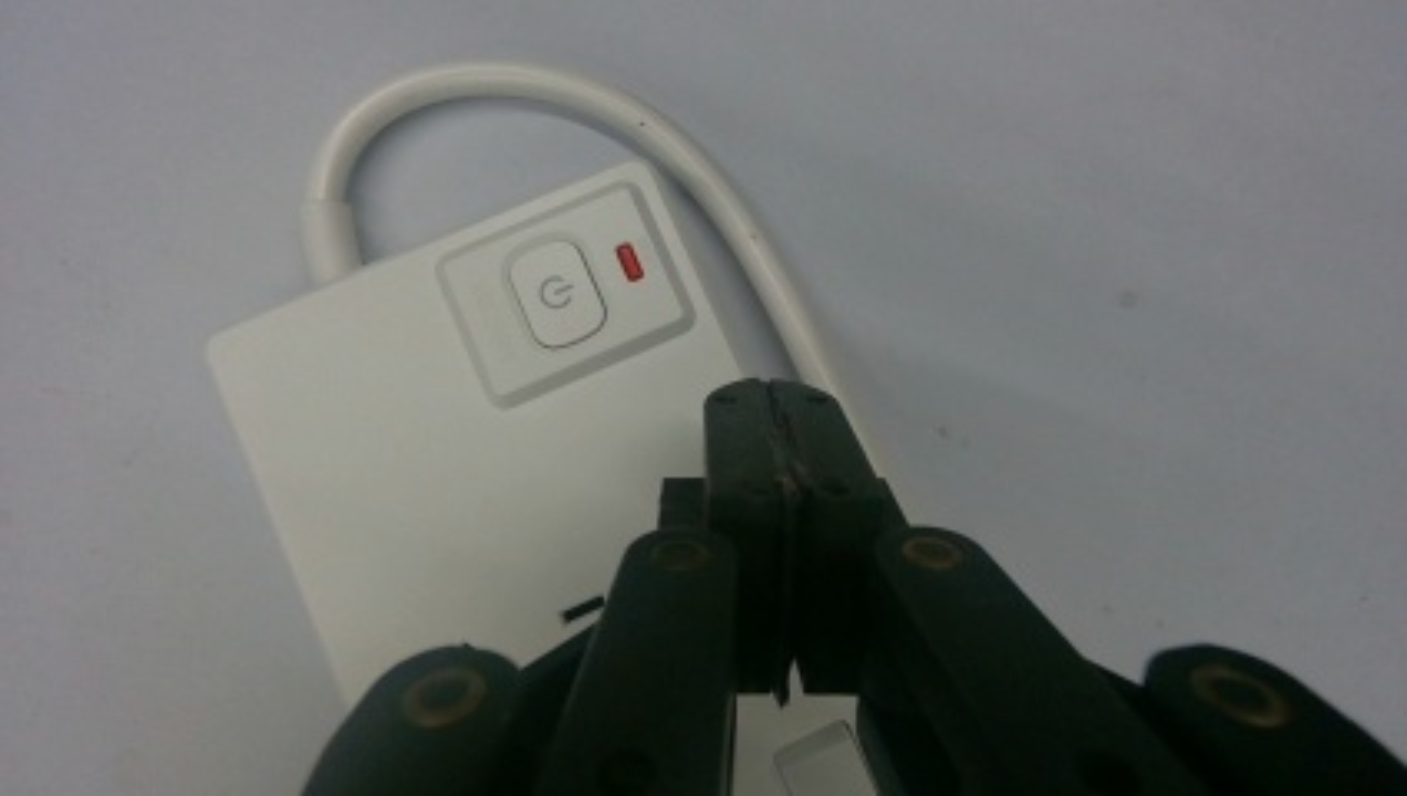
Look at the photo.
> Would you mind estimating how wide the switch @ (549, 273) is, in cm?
1.2
